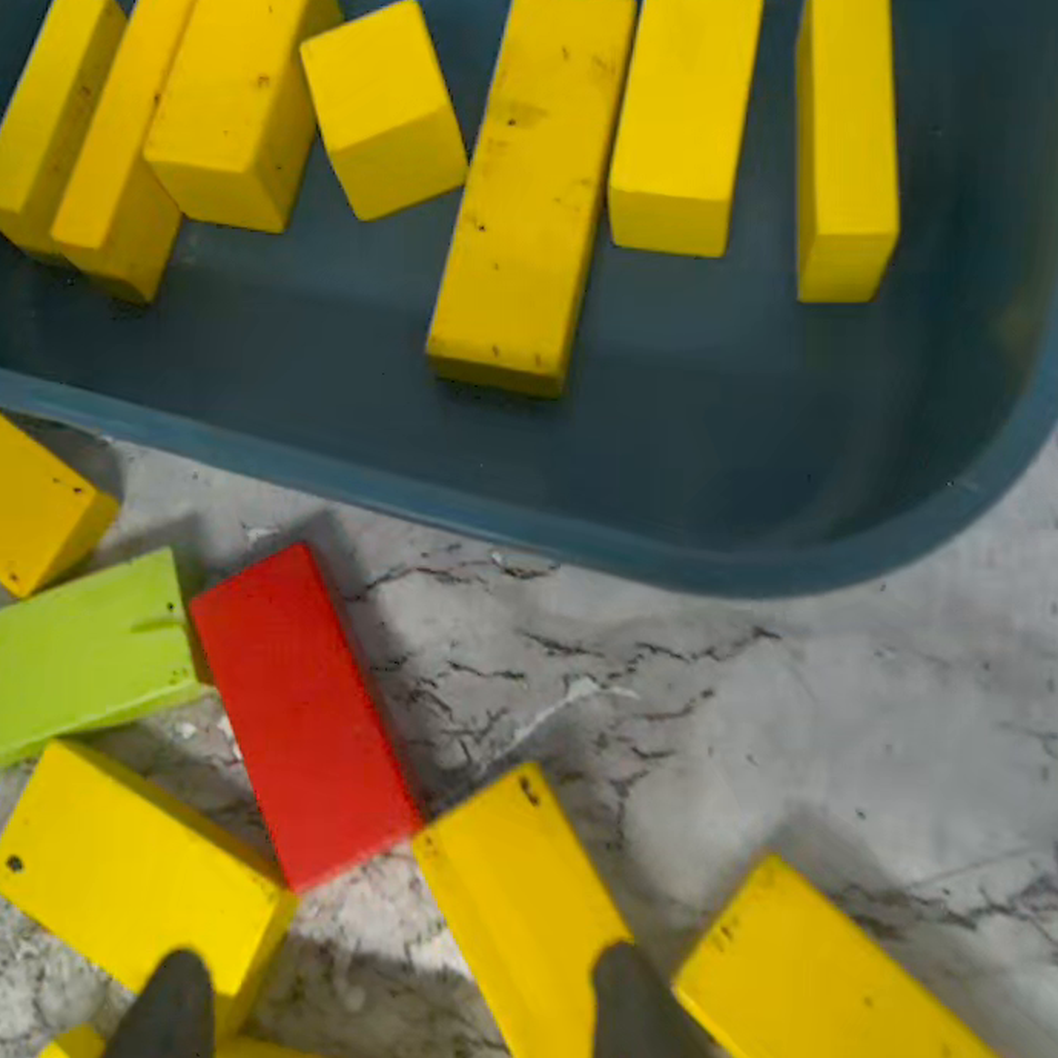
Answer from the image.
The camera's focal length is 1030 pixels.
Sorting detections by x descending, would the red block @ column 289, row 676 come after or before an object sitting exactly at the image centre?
after

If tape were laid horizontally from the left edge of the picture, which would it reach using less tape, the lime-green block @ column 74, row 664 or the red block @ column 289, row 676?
the lime-green block

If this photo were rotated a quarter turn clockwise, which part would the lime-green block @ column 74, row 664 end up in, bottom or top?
top

